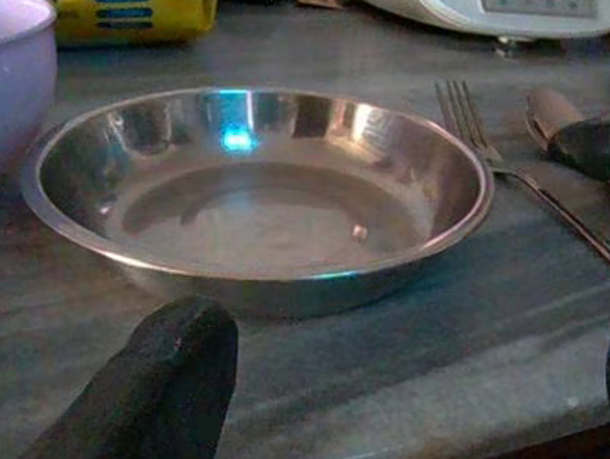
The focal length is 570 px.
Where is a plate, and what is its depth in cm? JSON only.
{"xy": [258, 191], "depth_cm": 23.4}
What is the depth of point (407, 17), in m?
0.528
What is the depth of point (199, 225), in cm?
21.3
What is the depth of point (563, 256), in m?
0.225
